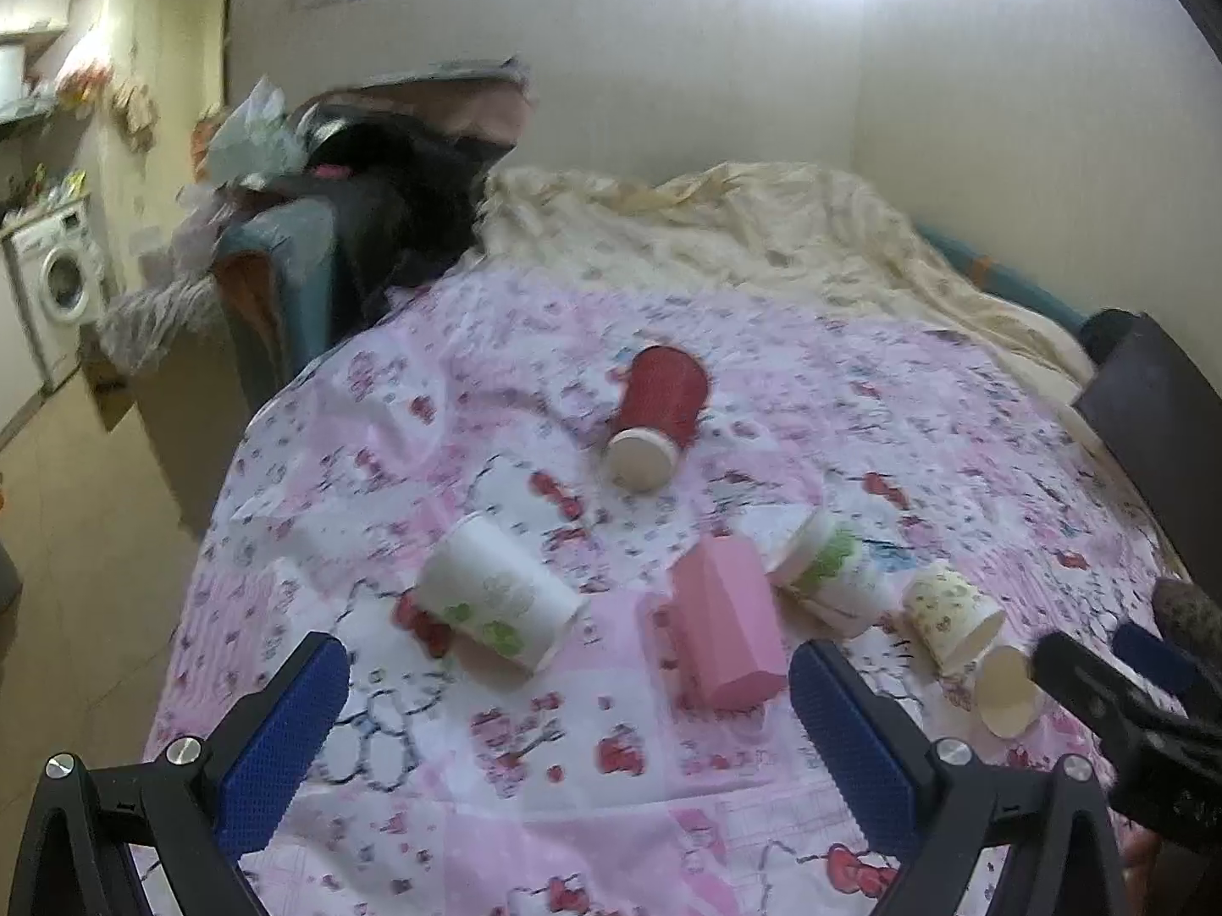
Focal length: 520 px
> If the robot clears objects from left to right in the image, which does it pick first, the white cup near [477, 582] or the pink cup near [726, 620]?
the white cup
> Suppose the red cup near [665, 399] gets carried past the white cup near [477, 582] to its far side. Would it go right or left across the image?
left
> If a waterline drawn on the image rose steadily from its bottom edge, which of the white cup near [477, 582] or the red cup near [665, 399] would it reach last?
the red cup
> To get the red cup near [665, 399] sharp after focusing on the pink cup near [726, 620], would the focus have to move farther out?
yes
